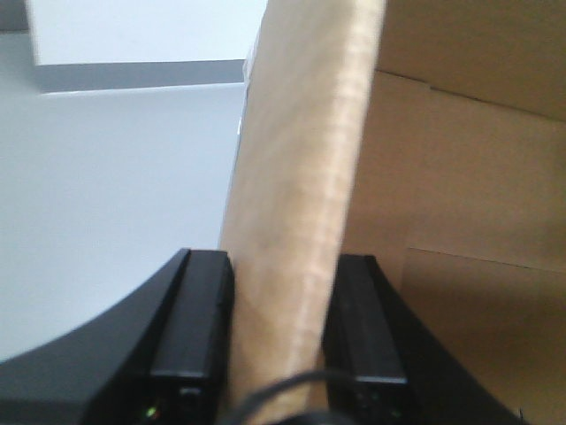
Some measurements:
**Question:** Give me the direct distance from the point at (148, 282) to the point at (293, 359). Report lengths in cm.
**Answer:** 3.8 cm.

**Question:** Tell me how far into the scene the point at (318, 126) sits, measured from the camera. Report lengths in cm.
**Answer:** 8.1 cm.

**Question:** How far does the point at (270, 398) sit from the point at (318, 126) (cm)?
**Answer:** 4.8 cm.

**Question:** If I'm looking through this camera, how far away is the point at (87, 380) (cm)?
**Answer:** 6.0 cm.

**Question:** What's the depth to the point at (293, 359) (cm)?
**Answer:** 7.4 cm.

**Question:** How much distance separates the camera from the point at (277, 32) (cm)?
**Answer:** 14.0 cm.

**Question:** Please determine how far apart the point at (203, 388) and the point at (87, 380) are. Report lengths in cm.
**Answer:** 2.2 cm.

